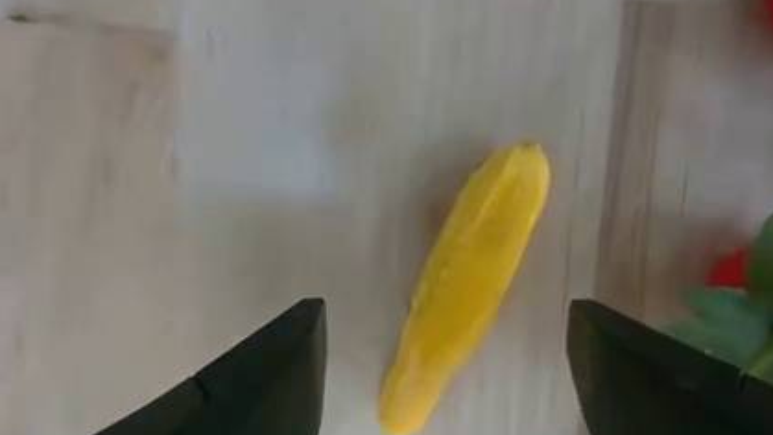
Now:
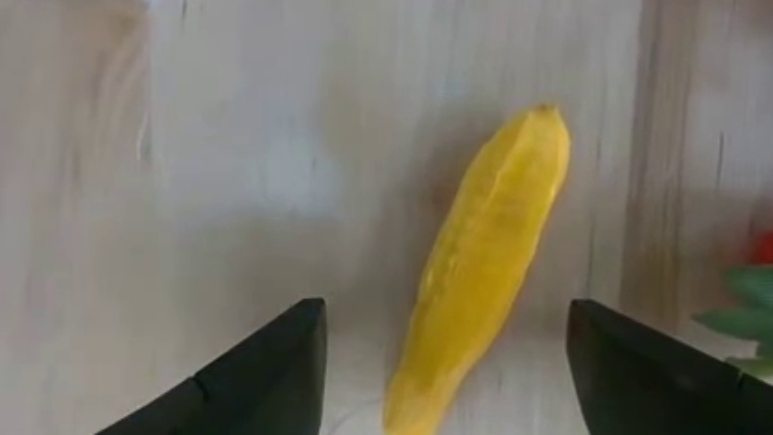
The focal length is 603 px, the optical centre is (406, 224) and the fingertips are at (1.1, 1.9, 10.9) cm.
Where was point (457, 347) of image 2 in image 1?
[446, 350]
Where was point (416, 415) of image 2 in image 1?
[408, 409]
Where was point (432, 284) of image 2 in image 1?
[425, 292]
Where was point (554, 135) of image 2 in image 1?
[536, 168]
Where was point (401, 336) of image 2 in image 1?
[395, 337]
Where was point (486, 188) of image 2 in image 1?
[474, 213]
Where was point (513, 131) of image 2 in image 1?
[500, 164]
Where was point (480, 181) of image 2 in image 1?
[470, 206]
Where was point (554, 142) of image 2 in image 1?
[535, 174]
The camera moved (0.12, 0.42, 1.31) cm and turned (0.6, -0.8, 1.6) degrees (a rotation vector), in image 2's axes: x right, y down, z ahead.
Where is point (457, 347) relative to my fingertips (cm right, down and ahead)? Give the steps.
Match in image 1: (446, 350)
Lens distortion: small
Without the rotation = (446, 350) rotated by (-0.6, 0.8, -1.6) degrees = (458, 355)
Shift in y = 355 − 347 = 8 px, too small to triangulate
Depth by eye ≈ 10.4 cm
Right of the camera = (x − centre x) × depth ÷ focal length = (457 − 406) × 10.4 ÷ 603 = 0.9 cm
Down from the camera = (y − centre y) × depth ÷ focal length = (347 − 224) × 10.4 ÷ 603 = 2.1 cm
From the fingertips = (right, down, depth) − fingertips = (0.9, 2.1, 10.4) − (1.1, 1.9, 10.9) = (-0.2, 0.2, -0.5) cm
Between the fingers? yes
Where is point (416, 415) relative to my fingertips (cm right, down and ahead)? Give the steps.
Match in image 1: (408, 409)
Lens distortion: small
Without the rotation = (408, 409) rotated by (-0.6, 0.8, -1.6) degrees = (422, 416)
Shift in x = 422 − 416 = 6 px, too small to triangulate
Depth by eye ≈ 10.8 cm
Right of the camera = (x − centre x) × depth ÷ focal length = (416 − 406) × 10.8 ÷ 603 = 0.2 cm
Down from the camera = (y − centre y) × depth ÷ focal length = (415 − 224) × 10.8 ÷ 603 = 3.4 cm
From the fingertips = (right, down, depth) − fingertips = (0.2, 3.4, 10.8) − (1.1, 1.9, 10.9) = (-0.9, 1.5, -0.1) cm
Between the fingers? maybe
